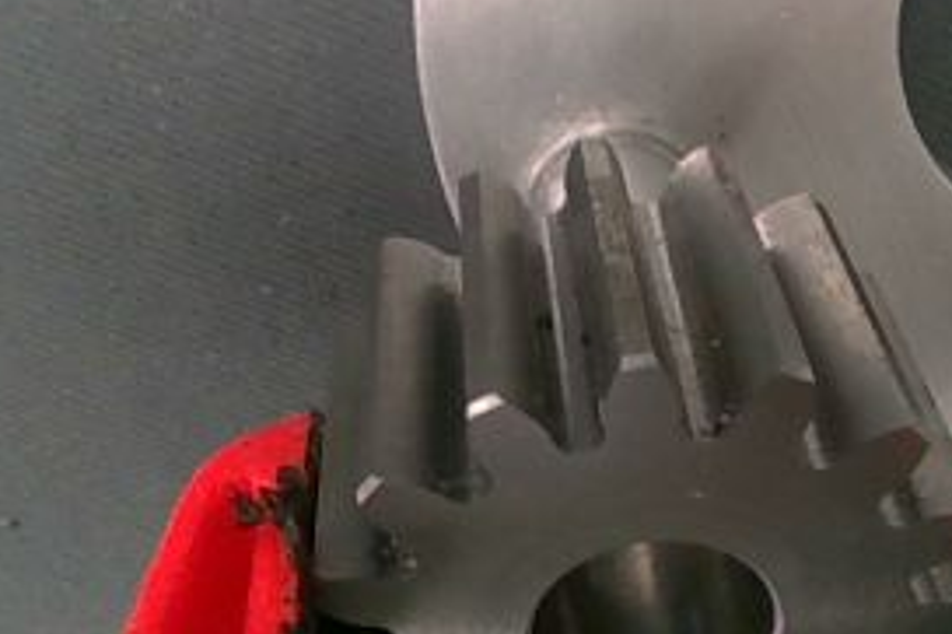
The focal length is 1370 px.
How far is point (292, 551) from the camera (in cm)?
8.0
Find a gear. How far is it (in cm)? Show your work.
Location: (649, 499)
Endpoints: (332, 611), (915, 382)
Apparent size = √((915 - 332)² + (611 - 382)²) = 626 px
True size ≈ 3.6 cm
Distance = focal length · true size / apparent size = 1370 · 3.6 / 626 = 7.9 cm
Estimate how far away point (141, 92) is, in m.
0.13
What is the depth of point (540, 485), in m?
0.08
